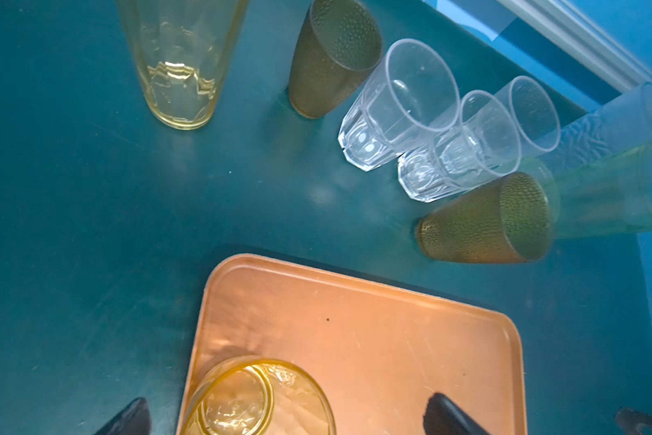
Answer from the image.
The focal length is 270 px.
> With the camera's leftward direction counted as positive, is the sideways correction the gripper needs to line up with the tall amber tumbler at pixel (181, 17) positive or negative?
Positive.
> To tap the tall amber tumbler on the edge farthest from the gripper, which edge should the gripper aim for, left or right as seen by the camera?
Left.
